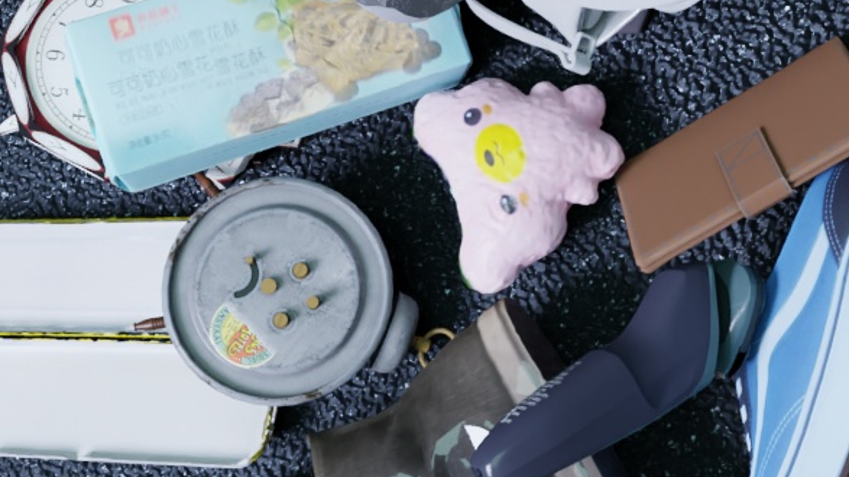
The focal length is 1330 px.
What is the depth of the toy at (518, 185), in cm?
61.3
